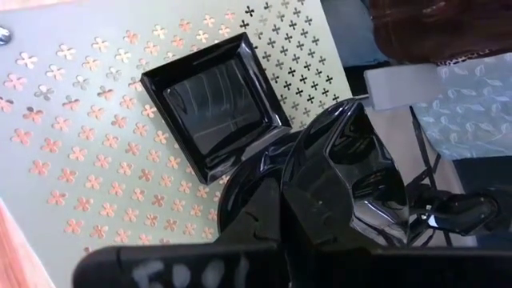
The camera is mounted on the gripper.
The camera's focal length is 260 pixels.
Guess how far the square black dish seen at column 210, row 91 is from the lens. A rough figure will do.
14 cm
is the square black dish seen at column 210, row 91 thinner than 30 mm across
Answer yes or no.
no
